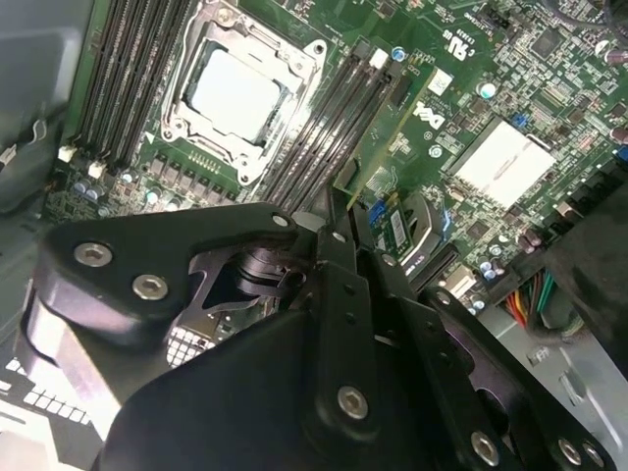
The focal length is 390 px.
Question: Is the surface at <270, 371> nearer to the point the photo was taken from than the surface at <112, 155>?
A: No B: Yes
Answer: B

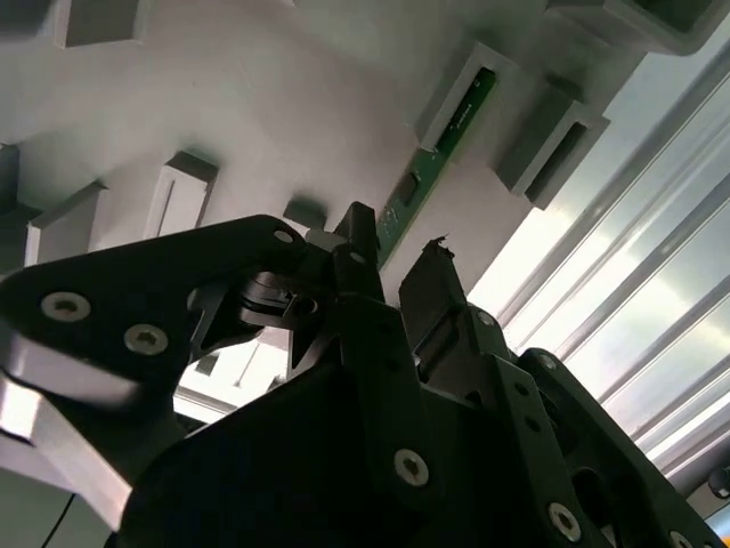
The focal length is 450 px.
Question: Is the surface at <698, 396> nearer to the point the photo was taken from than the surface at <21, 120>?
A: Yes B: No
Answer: B

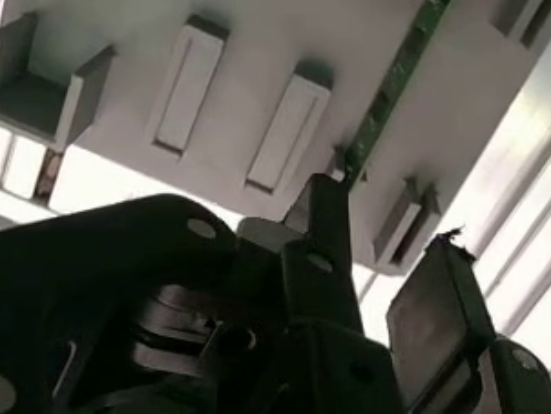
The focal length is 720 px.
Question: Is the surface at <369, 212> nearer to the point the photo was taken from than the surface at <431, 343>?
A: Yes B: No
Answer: B

